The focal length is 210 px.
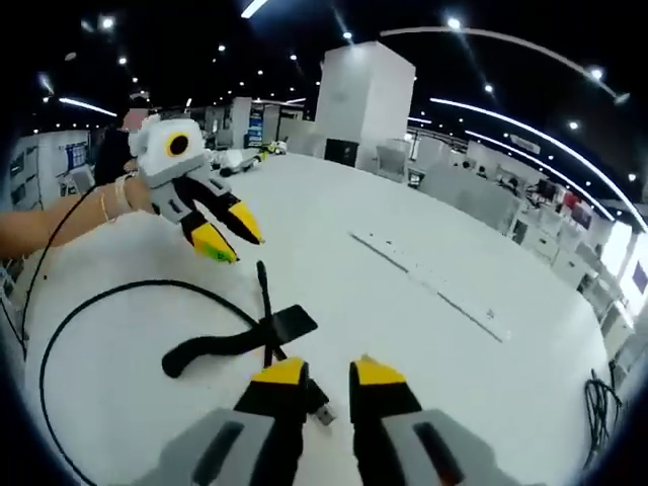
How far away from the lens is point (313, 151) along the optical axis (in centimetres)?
161.9

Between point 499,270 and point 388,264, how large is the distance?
276mm

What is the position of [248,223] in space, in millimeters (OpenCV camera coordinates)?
(-75, -33, 194)

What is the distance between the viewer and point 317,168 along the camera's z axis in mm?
899

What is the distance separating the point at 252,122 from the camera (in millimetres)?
5199

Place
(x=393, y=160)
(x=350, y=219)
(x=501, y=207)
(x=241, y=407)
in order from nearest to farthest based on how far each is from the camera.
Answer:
(x=241, y=407) → (x=350, y=219) → (x=501, y=207) → (x=393, y=160)

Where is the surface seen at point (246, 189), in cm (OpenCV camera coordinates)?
(-21.0, -17.7, 51.0)

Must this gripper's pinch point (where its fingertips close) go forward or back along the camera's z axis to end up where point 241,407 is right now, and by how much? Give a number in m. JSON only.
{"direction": "back", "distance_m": 0.066}

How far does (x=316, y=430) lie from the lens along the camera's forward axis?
4.19 inches

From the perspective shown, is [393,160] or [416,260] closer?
[416,260]

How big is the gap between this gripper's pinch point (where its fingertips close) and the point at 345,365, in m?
0.04

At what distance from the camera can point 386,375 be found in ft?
0.27

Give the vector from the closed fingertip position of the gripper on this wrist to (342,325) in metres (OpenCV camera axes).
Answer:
(0.004, 0.008, 0.064)

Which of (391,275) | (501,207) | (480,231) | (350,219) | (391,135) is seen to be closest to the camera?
(391,275)

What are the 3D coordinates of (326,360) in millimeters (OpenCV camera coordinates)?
(0, 83, 157)

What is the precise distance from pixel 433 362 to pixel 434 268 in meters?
0.18

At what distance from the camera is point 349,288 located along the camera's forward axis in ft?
0.79

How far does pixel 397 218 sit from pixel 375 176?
560 mm

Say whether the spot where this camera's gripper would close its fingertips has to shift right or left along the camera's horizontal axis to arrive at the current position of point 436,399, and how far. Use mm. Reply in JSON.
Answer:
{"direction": "right", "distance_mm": 79}

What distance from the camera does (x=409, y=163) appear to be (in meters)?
2.15

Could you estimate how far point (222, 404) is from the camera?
0.356ft

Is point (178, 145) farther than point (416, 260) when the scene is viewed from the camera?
No

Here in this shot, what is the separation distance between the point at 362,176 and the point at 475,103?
4486 mm

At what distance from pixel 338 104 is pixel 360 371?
327.4cm

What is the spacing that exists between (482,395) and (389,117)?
128.95 inches

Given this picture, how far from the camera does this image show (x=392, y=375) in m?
0.08

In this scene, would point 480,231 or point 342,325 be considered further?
point 480,231
